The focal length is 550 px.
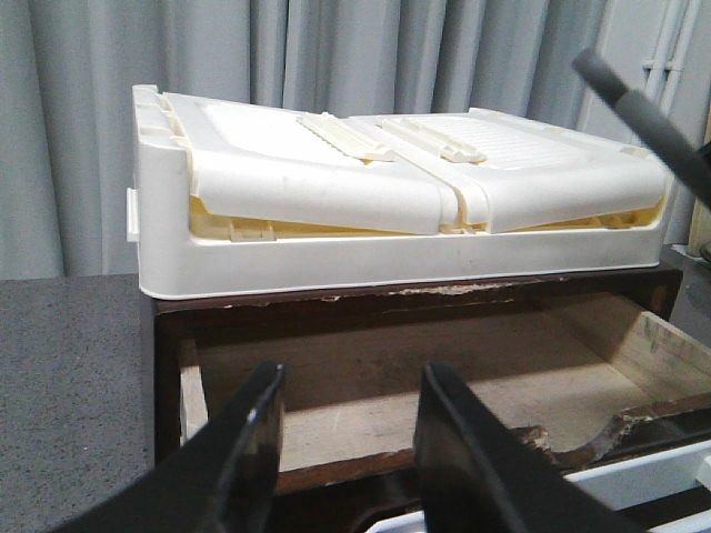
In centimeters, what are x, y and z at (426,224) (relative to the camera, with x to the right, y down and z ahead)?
(3.8, -1.1, 29.6)

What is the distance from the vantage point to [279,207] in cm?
26.1

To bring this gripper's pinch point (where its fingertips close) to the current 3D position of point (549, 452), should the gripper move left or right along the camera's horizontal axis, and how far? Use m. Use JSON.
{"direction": "right", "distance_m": 0.080}

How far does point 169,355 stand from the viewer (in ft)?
0.836

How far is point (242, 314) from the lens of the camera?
0.859ft

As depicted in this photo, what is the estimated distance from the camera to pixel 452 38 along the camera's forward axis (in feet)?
2.852

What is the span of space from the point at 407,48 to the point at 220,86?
11.71 inches

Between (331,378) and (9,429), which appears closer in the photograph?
(331,378)

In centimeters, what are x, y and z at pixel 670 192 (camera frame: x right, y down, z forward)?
(20.3, -3.3, 35.7)

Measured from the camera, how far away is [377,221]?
285mm

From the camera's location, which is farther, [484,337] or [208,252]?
[484,337]

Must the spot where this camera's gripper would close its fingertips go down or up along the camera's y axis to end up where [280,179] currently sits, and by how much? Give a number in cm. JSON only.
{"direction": "up", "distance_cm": 6.4}

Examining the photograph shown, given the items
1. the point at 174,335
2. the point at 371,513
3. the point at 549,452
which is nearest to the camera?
the point at 371,513

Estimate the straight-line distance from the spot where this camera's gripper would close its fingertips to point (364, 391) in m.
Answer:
0.237

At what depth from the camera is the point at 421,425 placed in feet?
0.372

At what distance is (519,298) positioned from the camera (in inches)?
12.93

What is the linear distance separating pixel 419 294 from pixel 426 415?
0.190m

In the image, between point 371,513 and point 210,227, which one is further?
point 210,227

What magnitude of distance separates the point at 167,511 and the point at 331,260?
0.723ft

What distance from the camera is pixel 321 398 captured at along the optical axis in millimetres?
333

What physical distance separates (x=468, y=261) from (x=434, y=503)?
8.67 inches

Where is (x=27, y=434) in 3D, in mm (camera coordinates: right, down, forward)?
(-270, 156, 454)

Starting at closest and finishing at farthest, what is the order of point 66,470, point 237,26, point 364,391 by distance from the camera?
point 364,391 < point 66,470 < point 237,26

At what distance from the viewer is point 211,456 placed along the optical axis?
74 mm

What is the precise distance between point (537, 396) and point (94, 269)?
0.616 metres

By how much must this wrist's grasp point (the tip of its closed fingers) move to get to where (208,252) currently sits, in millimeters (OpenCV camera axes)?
(-68, -29, 139)

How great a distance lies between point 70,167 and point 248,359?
47.7cm
